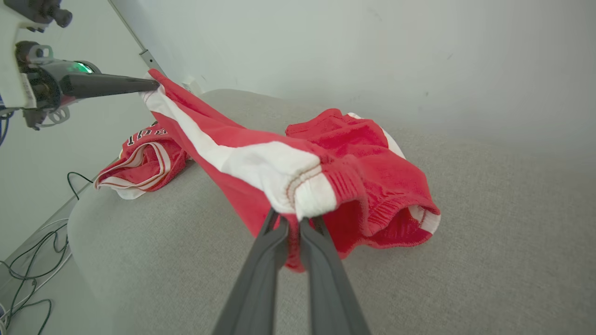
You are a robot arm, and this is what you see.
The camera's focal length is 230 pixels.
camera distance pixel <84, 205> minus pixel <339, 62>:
-18.1 centimetres
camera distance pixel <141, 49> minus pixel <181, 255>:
61.3 centimetres
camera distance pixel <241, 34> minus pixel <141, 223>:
35.5 centimetres
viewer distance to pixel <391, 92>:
59.1 centimetres
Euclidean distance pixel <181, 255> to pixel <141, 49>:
99.2 centimetres
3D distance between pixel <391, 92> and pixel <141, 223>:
61.7 centimetres
